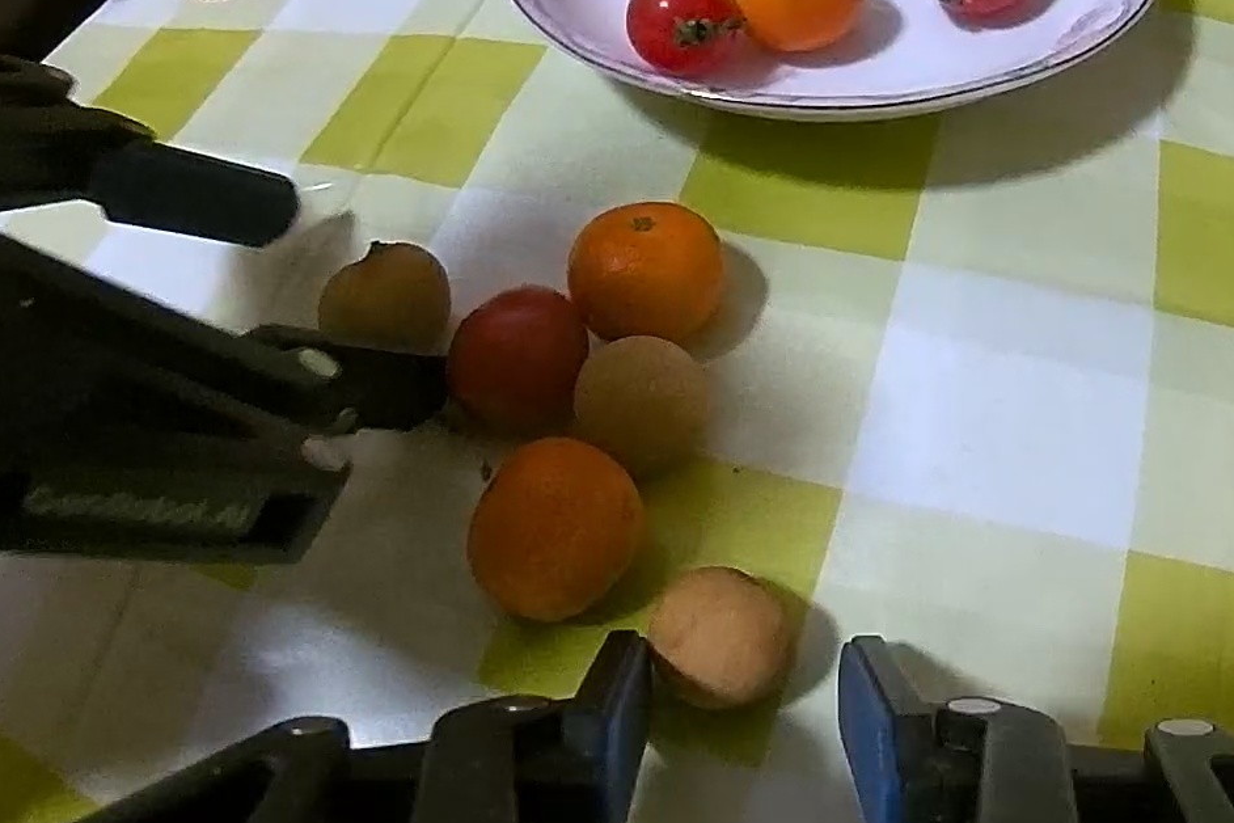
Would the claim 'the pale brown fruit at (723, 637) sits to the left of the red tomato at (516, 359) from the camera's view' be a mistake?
yes

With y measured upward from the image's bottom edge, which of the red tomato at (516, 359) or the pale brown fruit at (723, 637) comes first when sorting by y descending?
the red tomato

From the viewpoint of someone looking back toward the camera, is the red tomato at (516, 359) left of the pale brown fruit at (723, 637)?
no

